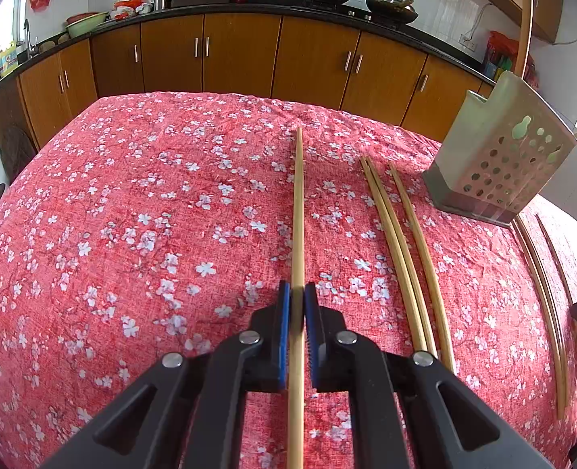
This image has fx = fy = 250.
Operator: 7cm — is the red floral tablecloth at (136, 229) closer than that to the camera? True or false?
Robot: False
Operator: Would you say the surface at (416, 310) is behind the surface at (349, 67), depth-wise, from the camera's view? True or false?
Robot: False
Operator: Which sits in front relative to the camera, the bamboo chopstick at (298, 209) or the surface at (236, 349)?
Robot: The surface at (236, 349)
Operator: what depth is the perforated pale green utensil holder at (498, 161) at
Robot: 15cm
Operator: The surface at (195, 299) nearer to the lens than the surface at (484, 149)? True or false?
Robot: True
Operator: The surface at (267, 73) is how far from the camera?
Robot: 107cm
Operator: What's the range from the camera to the surface at (458, 109)?
Robot: 109cm
